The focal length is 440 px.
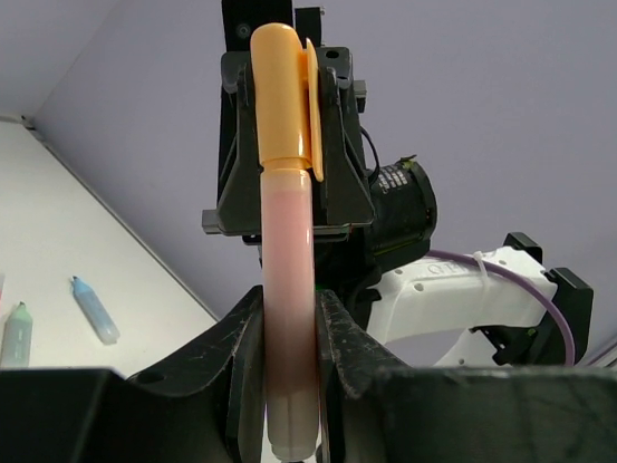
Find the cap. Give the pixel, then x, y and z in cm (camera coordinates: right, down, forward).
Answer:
[283, 95], at (-0.7, -3.8, 12.3)

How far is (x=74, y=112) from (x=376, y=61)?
22.22 inches

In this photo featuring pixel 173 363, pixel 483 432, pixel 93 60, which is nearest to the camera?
pixel 483 432

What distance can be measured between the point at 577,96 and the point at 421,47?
0.251m

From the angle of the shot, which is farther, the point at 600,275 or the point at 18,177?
the point at 600,275

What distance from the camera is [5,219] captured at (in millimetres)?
560

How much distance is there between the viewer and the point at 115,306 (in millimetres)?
596

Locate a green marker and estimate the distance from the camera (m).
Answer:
(17,333), 0.437 m

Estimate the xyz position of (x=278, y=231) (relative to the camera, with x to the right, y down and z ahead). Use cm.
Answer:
(-0.8, 0.0, 12.0)

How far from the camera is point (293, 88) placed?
4.88 inches

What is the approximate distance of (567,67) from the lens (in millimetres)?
668

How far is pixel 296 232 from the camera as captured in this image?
12.0cm

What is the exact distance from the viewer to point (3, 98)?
0.741 meters

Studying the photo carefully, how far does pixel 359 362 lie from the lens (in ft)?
0.268

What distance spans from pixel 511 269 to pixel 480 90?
426 millimetres

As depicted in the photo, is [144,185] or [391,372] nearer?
[391,372]

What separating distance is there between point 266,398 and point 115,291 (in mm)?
596

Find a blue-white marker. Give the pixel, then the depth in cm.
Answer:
[94, 309], 54.4 cm

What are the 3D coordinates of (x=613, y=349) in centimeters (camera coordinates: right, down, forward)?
(50.2, 19.5, 70.4)

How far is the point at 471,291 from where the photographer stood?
1.162 feet
